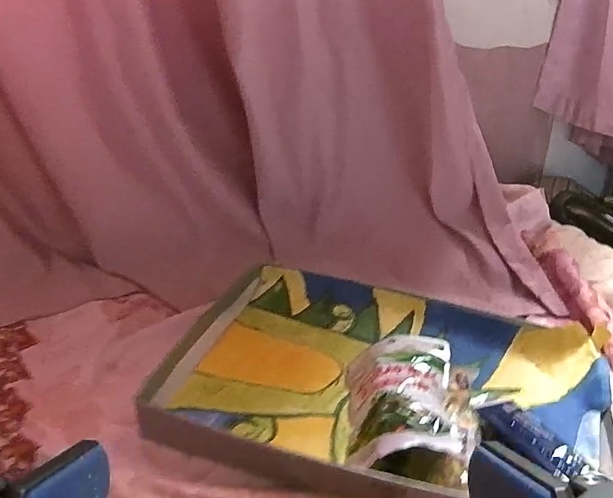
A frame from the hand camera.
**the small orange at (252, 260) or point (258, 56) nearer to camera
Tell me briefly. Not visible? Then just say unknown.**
unknown

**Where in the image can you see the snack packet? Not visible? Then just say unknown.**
(404, 391)

